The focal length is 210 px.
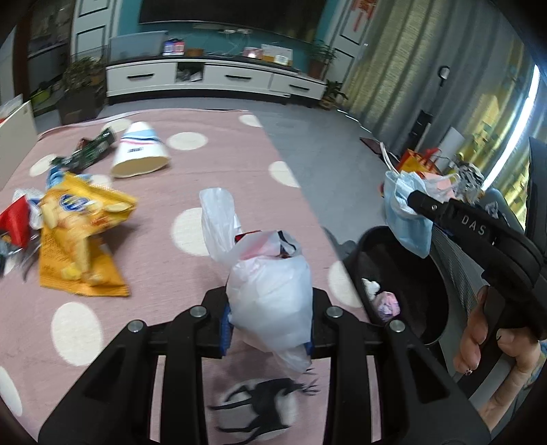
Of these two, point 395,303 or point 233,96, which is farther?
point 233,96

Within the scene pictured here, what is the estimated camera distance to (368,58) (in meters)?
1.746

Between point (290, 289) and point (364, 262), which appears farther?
point (364, 262)

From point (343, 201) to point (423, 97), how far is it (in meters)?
1.565

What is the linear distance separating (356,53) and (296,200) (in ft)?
8.683

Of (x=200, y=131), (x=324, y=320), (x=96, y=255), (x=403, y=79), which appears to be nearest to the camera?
(x=324, y=320)

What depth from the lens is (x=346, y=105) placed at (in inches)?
90.40

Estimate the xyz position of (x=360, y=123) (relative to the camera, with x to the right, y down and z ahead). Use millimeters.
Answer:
(1165, -1209, 2221)

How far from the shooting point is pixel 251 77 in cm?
152.8

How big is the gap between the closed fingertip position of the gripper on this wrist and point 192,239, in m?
0.129

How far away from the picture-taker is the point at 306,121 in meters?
1.703

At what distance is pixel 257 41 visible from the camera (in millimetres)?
1458

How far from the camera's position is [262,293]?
7.9 centimetres

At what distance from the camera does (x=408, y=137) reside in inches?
55.91

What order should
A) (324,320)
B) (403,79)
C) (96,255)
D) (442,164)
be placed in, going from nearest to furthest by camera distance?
(324,320)
(96,255)
(442,164)
(403,79)

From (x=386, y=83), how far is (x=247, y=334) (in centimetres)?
265.3

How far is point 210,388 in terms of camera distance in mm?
135

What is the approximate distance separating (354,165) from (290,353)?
1.542 m

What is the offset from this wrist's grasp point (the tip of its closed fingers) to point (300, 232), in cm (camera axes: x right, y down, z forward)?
(4.6, -1.9, 14.6)

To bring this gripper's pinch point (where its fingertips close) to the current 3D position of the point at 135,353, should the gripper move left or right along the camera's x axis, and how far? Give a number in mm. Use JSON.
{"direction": "left", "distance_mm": 44}

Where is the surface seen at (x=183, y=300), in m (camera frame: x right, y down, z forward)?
(-0.079, 0.077, 0.183)

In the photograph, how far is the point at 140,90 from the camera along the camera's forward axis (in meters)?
1.253

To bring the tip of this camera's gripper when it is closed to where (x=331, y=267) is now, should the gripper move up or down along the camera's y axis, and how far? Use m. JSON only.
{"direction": "down", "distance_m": 0.024}

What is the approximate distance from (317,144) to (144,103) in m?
1.440

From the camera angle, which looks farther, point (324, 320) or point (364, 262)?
point (364, 262)

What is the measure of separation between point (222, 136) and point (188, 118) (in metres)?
0.105

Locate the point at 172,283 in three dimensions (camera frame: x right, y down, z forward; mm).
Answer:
(-93, 62, 191)
